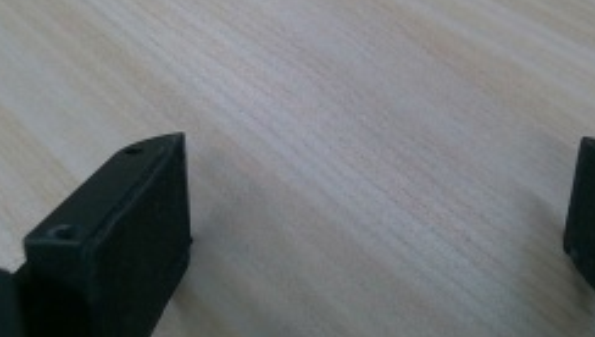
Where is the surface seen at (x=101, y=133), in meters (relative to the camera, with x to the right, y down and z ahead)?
(-0.043, -0.008, 0.117)

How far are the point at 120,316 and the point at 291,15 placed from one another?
0.278ft

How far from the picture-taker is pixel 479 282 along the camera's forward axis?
101mm

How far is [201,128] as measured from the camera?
4.61 inches

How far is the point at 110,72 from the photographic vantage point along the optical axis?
124 millimetres

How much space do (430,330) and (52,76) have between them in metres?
0.10

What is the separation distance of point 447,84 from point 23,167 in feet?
0.31

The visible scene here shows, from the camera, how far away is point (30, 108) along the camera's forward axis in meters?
0.12

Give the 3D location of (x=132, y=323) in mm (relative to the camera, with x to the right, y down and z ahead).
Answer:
(-21, 20, 72)

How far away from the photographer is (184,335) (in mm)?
100

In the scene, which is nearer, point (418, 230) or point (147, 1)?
point (418, 230)

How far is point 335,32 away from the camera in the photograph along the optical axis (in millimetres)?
126

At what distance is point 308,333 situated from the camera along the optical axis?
99 mm

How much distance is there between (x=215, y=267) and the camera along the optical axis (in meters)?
0.10

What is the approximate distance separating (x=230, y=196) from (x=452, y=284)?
0.154 ft

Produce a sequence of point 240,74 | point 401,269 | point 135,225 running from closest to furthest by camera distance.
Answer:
point 135,225, point 401,269, point 240,74

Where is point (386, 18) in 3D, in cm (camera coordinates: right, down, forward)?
(2.2, -3.7, 12.8)

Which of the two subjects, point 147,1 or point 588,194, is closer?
point 588,194

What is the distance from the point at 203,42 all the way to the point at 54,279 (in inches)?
3.03

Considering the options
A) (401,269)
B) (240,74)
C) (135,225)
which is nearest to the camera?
(135,225)

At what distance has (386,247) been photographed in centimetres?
10.4

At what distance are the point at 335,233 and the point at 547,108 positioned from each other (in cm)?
5.6

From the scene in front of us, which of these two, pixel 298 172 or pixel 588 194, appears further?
pixel 298 172
